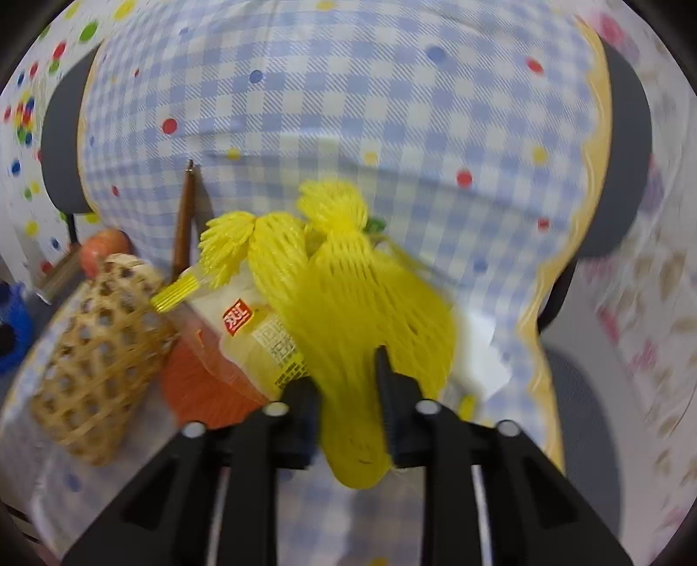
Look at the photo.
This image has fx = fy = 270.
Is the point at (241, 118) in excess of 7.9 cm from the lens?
yep

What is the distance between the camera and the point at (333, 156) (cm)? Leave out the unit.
18.1

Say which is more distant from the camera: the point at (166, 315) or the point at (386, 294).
point at (166, 315)

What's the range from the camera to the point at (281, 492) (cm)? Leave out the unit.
12.5

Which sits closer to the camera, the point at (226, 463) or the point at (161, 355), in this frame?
point at (226, 463)

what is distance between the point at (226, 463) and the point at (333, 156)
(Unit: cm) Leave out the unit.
19.6

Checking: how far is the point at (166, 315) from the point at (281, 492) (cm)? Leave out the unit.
13.7

